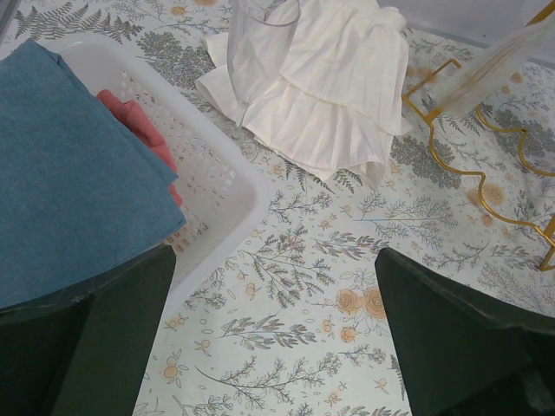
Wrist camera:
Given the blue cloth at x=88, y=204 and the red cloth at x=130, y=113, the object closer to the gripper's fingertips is the blue cloth.
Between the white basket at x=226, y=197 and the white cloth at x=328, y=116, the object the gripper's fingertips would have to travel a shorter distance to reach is the white basket.
